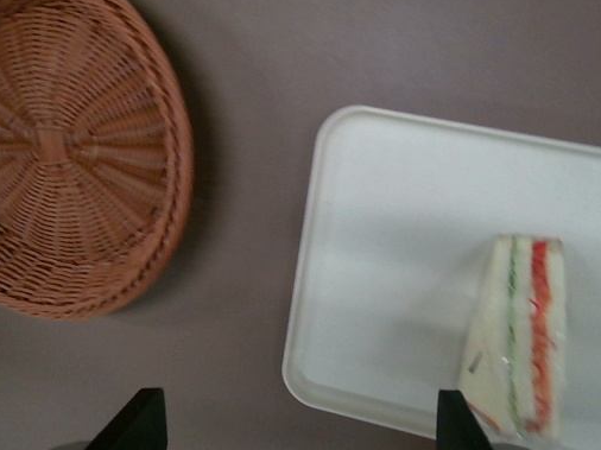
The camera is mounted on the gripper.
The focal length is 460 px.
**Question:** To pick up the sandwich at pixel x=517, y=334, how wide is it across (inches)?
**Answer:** around 2.9in

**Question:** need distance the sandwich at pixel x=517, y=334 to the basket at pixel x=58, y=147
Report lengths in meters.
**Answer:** around 0.421m

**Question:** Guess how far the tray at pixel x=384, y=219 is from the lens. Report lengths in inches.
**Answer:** around 14.8in

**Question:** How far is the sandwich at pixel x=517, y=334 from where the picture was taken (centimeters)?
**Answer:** around 37.0cm

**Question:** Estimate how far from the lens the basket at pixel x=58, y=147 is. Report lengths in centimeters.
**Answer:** around 40.2cm

